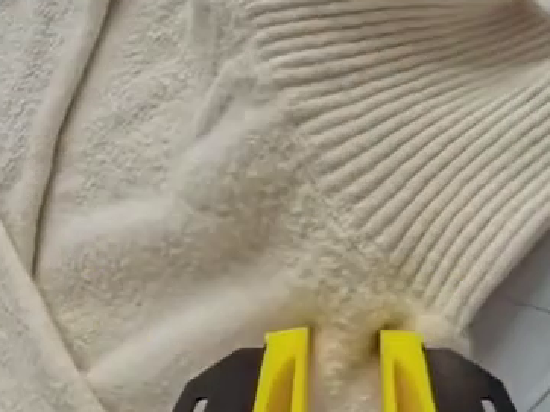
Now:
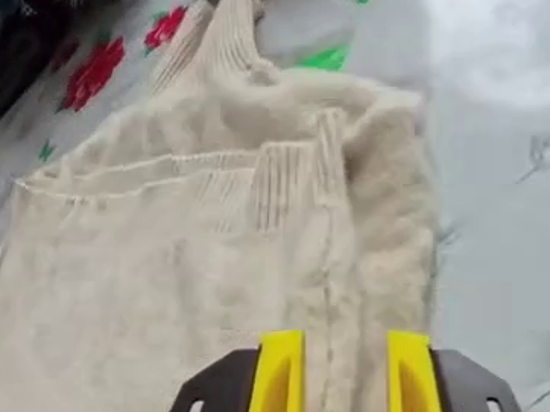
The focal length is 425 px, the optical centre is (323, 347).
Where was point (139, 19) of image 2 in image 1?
out of view
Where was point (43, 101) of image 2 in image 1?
out of view
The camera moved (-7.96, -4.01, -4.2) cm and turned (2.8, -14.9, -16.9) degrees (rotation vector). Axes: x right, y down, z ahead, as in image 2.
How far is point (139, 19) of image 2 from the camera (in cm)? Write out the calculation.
In image 1: out of view, so can't triangulate
Depth by eye ≈ 51.0 cm
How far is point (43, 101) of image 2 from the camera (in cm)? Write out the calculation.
In image 1: out of view, so can't triangulate
Depth by eye ≈ 60.2 cm
